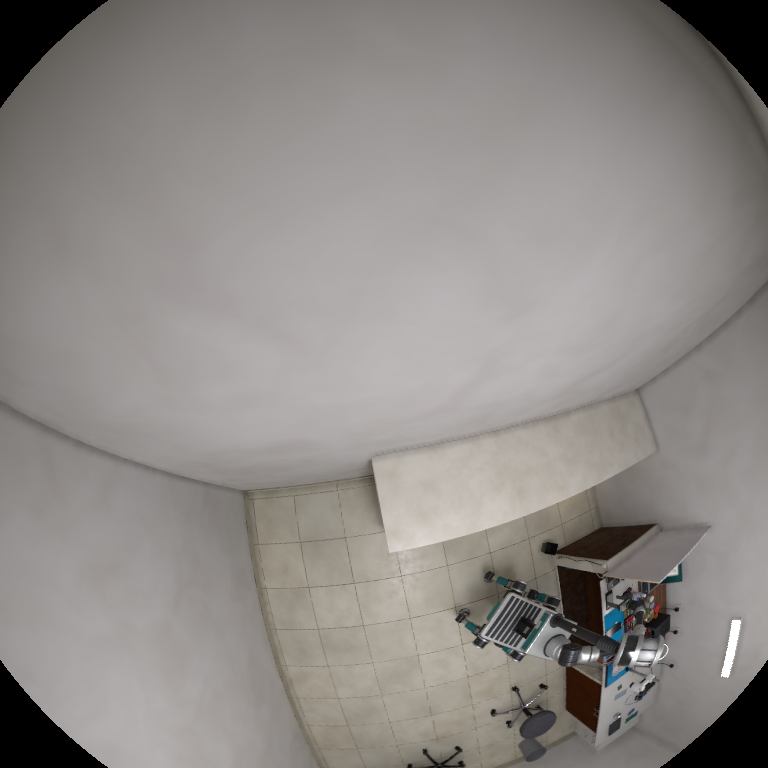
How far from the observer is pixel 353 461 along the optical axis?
1.513 metres

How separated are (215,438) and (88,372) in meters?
0.505

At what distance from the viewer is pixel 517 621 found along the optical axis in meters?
1.227

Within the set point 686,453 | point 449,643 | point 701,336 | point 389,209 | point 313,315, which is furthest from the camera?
point 449,643

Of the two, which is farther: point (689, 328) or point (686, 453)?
point (686, 453)

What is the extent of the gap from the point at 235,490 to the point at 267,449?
1.348 m

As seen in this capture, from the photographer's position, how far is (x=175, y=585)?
923mm

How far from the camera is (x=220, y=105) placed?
0.122 meters

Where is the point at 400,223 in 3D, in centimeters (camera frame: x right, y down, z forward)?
(1.9, -18.0, 28.5)

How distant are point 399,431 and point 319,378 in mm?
578

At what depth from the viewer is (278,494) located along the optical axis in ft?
7.157

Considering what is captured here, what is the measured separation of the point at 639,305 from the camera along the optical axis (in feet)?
1.684

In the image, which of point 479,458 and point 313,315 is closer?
point 313,315

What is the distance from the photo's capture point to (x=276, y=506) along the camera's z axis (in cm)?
213.7

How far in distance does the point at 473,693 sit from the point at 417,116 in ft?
10.878

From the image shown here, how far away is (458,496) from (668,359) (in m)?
1.522

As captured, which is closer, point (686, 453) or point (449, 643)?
point (686, 453)

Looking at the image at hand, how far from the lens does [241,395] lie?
58.5cm

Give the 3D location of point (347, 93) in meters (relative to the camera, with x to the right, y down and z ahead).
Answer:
(-0.030, -0.236, 0.144)

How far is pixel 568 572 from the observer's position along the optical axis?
5.961 feet

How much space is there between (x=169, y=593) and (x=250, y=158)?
1.703m

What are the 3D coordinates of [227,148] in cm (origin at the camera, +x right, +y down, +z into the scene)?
(-13.7, -20.6, 16.2)

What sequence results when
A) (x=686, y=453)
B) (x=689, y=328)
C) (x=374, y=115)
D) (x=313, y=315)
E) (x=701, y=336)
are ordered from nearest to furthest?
(x=374, y=115) → (x=313, y=315) → (x=689, y=328) → (x=701, y=336) → (x=686, y=453)
